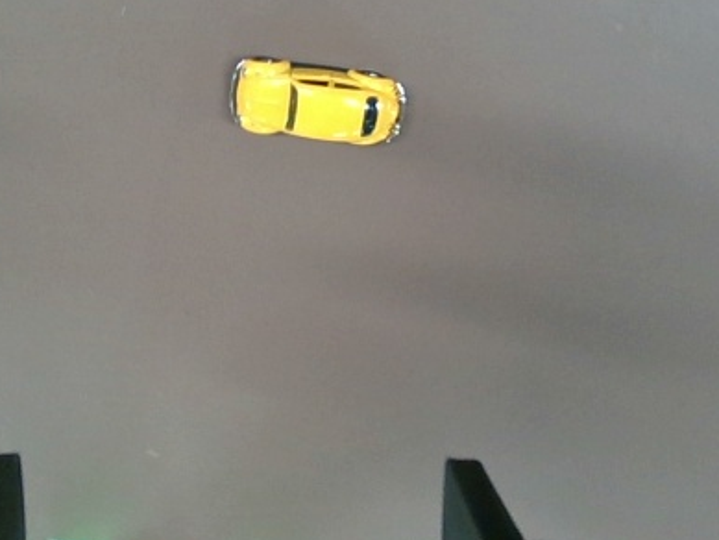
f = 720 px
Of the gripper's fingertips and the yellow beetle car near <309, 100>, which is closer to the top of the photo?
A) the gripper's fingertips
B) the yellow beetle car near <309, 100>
B
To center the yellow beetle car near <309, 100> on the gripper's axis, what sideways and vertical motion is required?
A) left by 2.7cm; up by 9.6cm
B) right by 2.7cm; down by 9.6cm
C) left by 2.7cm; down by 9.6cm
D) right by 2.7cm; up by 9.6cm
D
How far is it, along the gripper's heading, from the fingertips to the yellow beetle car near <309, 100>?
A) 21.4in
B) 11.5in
B
